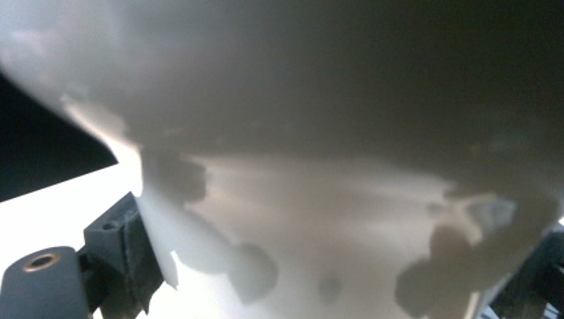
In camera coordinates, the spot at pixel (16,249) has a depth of 26.4 cm.
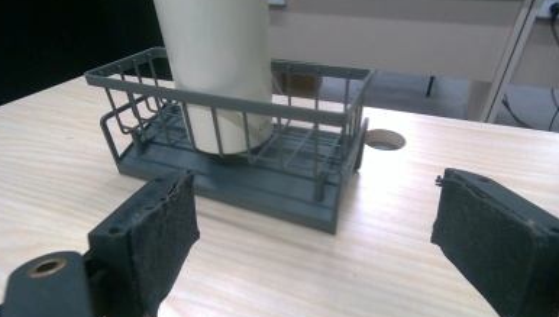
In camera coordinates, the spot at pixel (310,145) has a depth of 30.0 cm.
